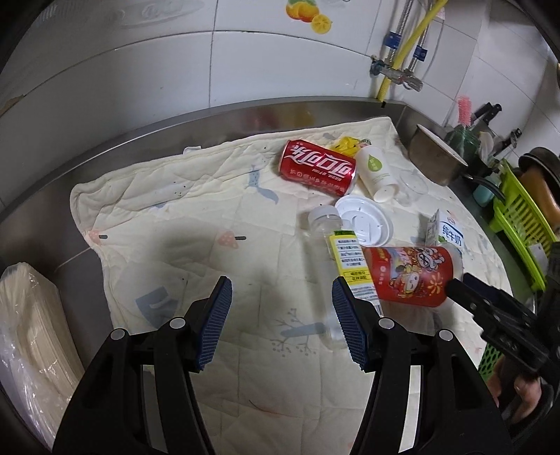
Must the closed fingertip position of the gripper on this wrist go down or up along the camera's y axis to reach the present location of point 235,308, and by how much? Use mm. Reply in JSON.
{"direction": "down", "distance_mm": 49}

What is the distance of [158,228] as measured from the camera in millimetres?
233

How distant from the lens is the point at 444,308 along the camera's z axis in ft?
0.767

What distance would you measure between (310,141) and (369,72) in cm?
24.1

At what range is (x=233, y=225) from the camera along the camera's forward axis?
0.266 meters

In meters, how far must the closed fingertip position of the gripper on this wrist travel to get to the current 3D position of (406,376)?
0.093

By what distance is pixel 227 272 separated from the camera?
22.5 cm

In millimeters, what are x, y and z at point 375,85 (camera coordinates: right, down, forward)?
(229, -347, 414)

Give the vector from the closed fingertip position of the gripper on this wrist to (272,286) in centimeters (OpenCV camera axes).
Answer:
(-1.0, 3.0, 9.5)

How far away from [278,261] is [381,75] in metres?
0.509

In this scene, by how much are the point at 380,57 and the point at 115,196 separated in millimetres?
556

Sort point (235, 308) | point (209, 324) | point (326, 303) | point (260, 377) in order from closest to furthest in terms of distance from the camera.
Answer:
point (209, 324), point (260, 377), point (235, 308), point (326, 303)

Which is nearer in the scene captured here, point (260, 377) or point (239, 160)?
point (260, 377)

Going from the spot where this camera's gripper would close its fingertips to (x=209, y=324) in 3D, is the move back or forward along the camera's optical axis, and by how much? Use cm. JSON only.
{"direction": "back", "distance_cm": 5.5}

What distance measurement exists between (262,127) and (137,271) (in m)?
0.254

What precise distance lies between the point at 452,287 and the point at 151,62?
376 mm

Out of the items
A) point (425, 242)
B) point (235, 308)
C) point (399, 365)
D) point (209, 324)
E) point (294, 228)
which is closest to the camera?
point (399, 365)

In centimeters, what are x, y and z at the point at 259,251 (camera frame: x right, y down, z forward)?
(-2.7, 3.0, 25.0)

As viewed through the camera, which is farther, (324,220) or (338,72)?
(338,72)

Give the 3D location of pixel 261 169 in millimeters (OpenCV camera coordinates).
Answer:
(-32, -89, 333)

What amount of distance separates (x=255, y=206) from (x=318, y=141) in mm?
195

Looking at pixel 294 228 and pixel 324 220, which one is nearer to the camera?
pixel 324 220

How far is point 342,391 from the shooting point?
16.2 cm

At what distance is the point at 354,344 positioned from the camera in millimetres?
79

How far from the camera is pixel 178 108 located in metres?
0.213

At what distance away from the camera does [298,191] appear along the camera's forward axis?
0.326m

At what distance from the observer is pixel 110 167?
0.175 metres
